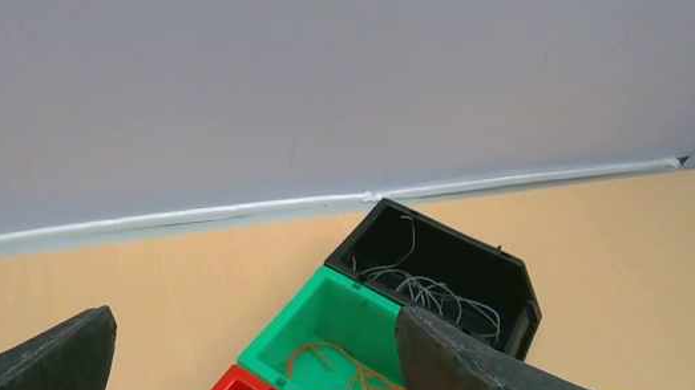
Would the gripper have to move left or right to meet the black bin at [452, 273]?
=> For the black bin, it's right.
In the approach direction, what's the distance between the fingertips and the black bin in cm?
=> Still 22 cm.
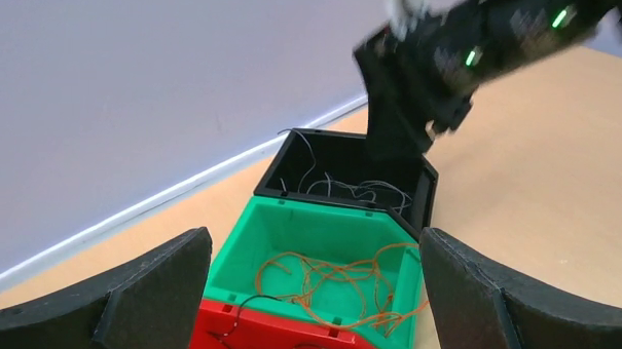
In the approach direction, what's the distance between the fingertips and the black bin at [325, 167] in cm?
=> Still 26 cm.
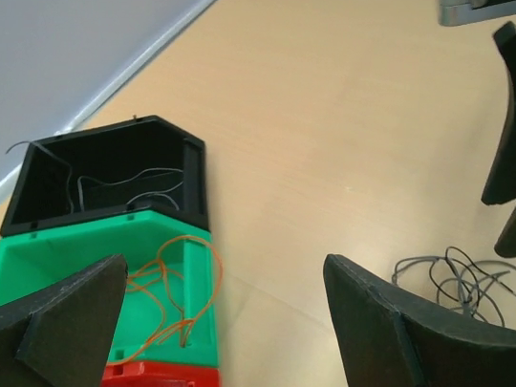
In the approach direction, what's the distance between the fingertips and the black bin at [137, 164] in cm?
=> Still 23 cm.
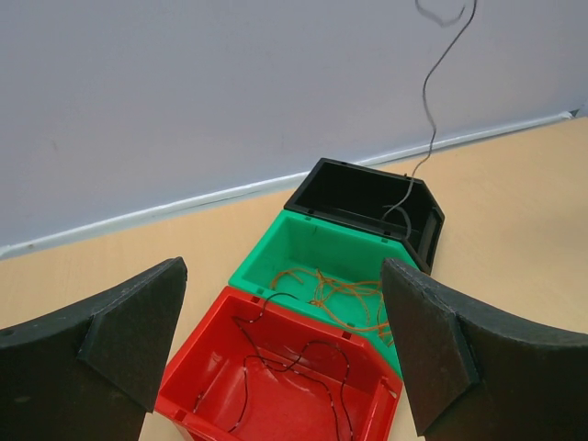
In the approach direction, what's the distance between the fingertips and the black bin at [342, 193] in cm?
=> Still 26 cm.
